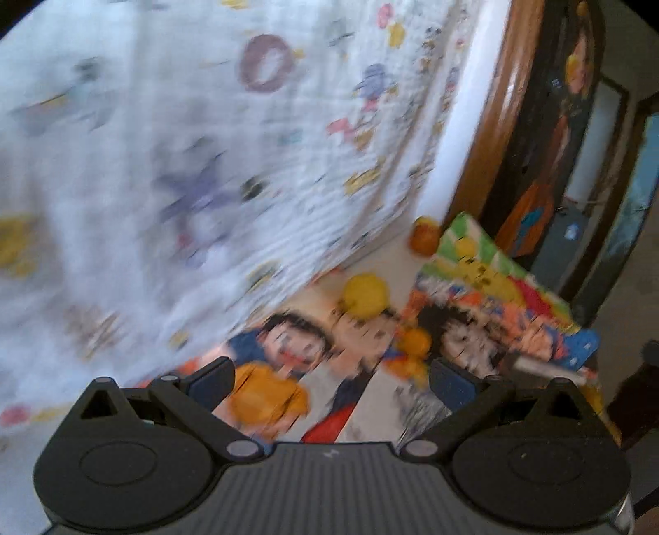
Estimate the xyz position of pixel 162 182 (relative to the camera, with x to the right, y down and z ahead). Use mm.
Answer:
(-81, -49, 123)

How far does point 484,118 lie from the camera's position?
0.528 m

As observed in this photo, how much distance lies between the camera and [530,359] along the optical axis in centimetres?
37.2

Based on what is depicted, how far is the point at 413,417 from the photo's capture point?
0.261 metres

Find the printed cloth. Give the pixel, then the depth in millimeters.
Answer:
(206, 145), 132 millimeters

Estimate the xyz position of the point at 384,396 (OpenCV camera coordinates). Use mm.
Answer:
(49, 104, 272)

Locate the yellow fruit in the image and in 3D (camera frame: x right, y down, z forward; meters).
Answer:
(365, 294), at (0.038, 0.011, 0.353)

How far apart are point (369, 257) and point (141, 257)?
1.383 ft

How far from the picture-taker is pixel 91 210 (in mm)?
98

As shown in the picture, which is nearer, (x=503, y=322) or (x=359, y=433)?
(x=359, y=433)

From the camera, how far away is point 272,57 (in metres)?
0.128

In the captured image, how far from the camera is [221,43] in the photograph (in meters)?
0.102

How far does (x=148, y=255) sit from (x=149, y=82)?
0.085 m

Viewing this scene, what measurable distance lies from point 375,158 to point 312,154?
0.105 meters

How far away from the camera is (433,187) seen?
0.651m

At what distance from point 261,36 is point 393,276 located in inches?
16.48

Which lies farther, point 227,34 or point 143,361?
point 143,361

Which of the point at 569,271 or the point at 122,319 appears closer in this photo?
the point at 122,319

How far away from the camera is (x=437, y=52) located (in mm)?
270
